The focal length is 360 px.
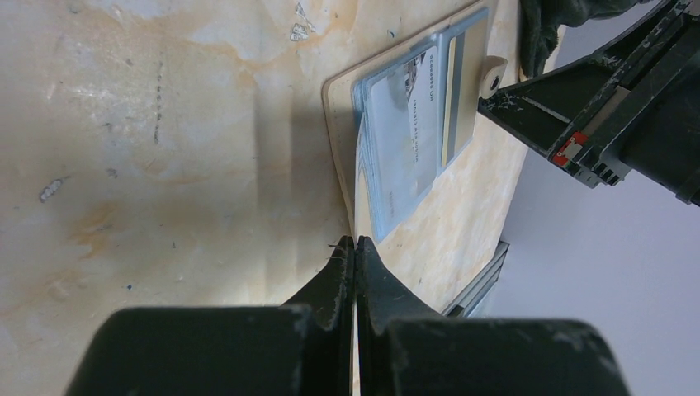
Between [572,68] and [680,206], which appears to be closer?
[572,68]

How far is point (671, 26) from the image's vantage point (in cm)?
17.9

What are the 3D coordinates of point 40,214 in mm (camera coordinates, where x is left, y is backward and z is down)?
(73, -82, 4)

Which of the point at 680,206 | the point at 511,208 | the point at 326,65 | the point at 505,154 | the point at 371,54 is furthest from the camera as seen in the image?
the point at 511,208

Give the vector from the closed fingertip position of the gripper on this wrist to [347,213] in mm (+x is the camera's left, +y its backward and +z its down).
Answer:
(4, -35, -11)

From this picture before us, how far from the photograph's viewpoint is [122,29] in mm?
83

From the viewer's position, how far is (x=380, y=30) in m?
0.158

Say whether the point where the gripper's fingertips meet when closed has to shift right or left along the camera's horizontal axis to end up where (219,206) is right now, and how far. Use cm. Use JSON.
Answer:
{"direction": "left", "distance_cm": 4.6}

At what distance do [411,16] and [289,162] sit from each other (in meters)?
0.097

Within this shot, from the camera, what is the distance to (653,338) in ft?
1.765

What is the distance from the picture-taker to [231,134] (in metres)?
0.116

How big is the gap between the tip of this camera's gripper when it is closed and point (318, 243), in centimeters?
3.1

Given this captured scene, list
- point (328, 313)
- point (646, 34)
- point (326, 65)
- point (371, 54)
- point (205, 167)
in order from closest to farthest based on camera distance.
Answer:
point (328, 313) → point (205, 167) → point (326, 65) → point (371, 54) → point (646, 34)

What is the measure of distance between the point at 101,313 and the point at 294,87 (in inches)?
3.68

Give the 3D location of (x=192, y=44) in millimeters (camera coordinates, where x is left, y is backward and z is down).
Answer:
(45, -96, -42)

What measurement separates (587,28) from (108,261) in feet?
1.964

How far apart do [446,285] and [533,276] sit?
0.314 metres

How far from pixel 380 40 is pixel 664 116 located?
0.488ft

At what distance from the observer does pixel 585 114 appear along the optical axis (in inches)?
7.64

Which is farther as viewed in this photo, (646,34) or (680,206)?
(680,206)

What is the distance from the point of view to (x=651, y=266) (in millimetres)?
515

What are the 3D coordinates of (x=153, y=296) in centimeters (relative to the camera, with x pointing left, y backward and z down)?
(6.4, -11.2, 3.1)

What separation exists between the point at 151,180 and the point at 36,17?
0.043 metres

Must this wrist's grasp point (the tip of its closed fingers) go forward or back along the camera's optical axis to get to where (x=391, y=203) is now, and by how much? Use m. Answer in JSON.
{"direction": "forward", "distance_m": 0.057}

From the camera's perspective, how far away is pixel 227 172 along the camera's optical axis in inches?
4.69

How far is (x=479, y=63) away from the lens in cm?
24.1
